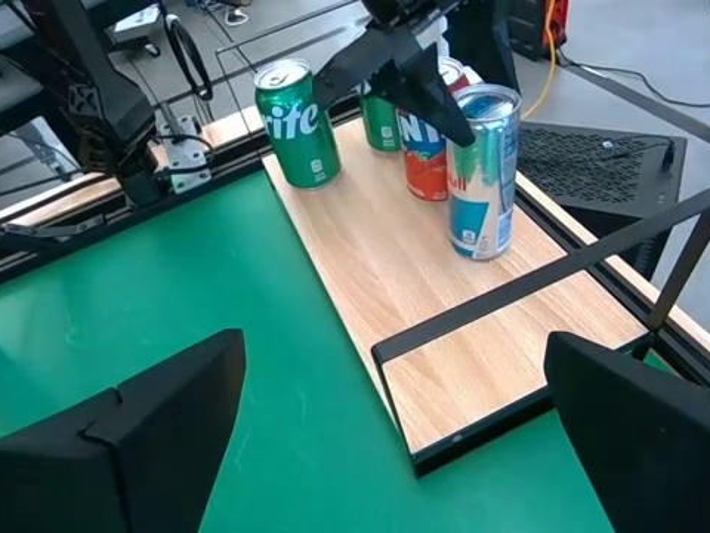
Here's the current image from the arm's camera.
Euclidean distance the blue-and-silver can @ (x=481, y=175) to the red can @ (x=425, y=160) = 93 millimeters.
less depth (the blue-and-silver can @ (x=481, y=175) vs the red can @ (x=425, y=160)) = The blue-and-silver can.
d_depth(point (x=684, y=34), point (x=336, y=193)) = 1698 millimeters.
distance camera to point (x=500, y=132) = 330 millimeters.
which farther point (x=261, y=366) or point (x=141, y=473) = Point (x=261, y=366).
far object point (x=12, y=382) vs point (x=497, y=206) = Point (x=12, y=382).
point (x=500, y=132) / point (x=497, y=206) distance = 64 millimeters.
